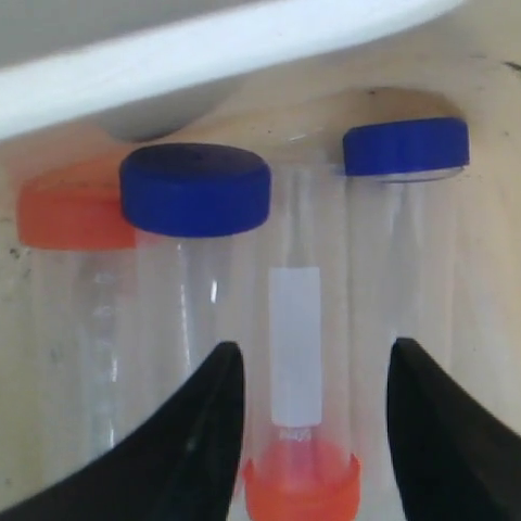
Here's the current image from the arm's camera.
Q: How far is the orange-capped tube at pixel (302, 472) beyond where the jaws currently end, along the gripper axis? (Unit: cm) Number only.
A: 2.1
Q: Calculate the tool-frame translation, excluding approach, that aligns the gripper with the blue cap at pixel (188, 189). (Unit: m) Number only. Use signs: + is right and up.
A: (-0.026, 0.042)
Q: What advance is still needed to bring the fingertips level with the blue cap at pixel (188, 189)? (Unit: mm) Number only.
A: 7
